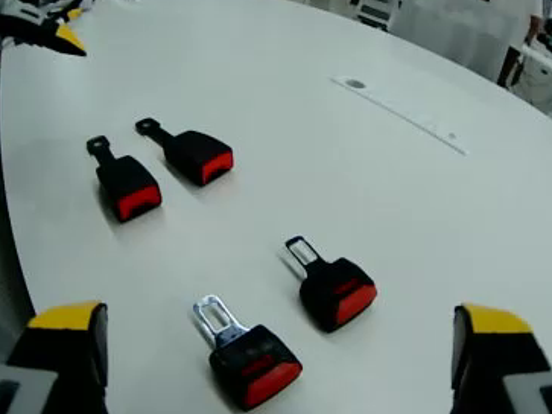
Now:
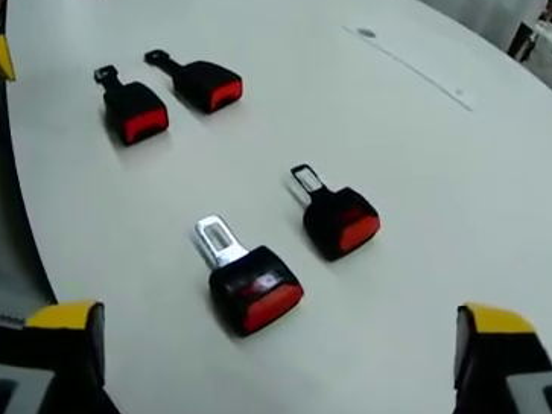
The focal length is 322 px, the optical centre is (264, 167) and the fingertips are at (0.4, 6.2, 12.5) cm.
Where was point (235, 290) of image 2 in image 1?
[236, 369]
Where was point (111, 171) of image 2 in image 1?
[109, 249]
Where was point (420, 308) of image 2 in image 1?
[416, 369]
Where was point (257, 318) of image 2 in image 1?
[258, 394]
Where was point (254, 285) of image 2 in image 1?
[254, 364]
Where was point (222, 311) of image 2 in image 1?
[224, 388]
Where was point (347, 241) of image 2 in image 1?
[343, 313]
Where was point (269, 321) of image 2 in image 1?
[270, 396]
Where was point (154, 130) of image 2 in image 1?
[148, 206]
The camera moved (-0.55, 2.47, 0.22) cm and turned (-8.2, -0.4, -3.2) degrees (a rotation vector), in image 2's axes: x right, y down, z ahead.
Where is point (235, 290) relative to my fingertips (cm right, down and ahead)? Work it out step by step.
In image 1: (236, 369)
Lens distortion: too large to triangulate
Estimated depth ≈ 18.9 cm
Right of the camera ≈ -1.8 cm
Down from the camera ≈ 7.6 cm
Offset = (right, down, depth) - fingertips = (-1.8, 7.6, 18.9) - (0.4, 6.2, 12.5) = (-2.2, 1.4, 6.4) cm
Would closing now pinch that exact spot? no
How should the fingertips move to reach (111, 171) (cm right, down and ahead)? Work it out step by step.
In image 1: (109, 249)
Lens distortion: too large to triangulate
Estimated depth ≈ 26.6 cm
Right of the camera ≈ -13.6 cm
Down from the camera ≈ 0.3 cm
Offset = (right, down, depth) - fingertips = (-13.6, 0.3, 26.6) - (0.4, 6.2, 12.5) = (-14.0, -5.9, 14.1) cm
Would closing now pinch that exact spot? no
